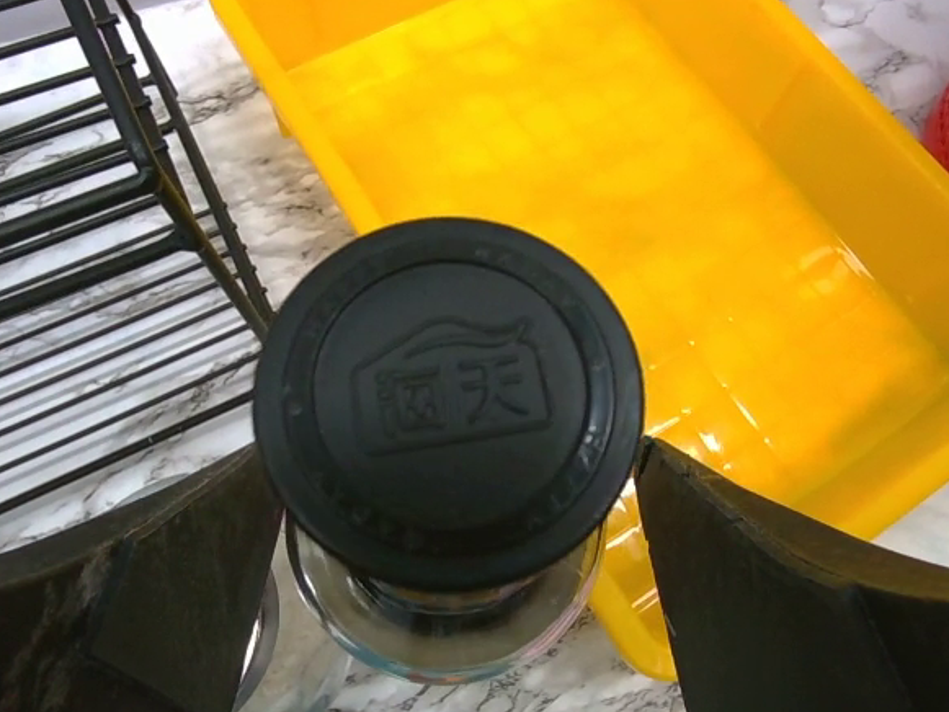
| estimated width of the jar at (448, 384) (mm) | 57 |
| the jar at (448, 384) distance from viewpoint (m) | 0.10 |
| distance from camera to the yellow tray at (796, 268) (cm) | 34 |
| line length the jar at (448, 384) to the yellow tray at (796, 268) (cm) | 30 |
